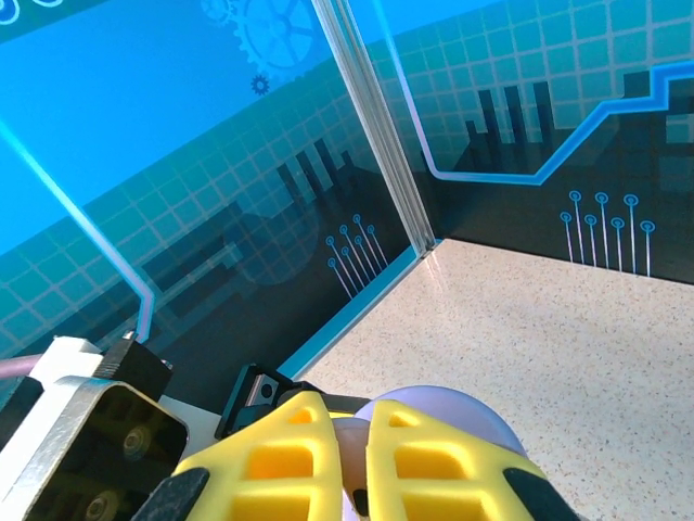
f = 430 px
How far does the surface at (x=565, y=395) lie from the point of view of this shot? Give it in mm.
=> 515 millimetres from the camera.
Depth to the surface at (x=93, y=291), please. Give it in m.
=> About 0.586 metres from the camera.
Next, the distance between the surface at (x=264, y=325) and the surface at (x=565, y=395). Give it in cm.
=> 48.5 centimetres or so.
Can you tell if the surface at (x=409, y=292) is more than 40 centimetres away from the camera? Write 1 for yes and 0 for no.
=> 1
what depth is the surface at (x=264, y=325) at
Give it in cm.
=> Somewhere near 75.8 centimetres.
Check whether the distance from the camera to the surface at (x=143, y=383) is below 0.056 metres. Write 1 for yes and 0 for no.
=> 0
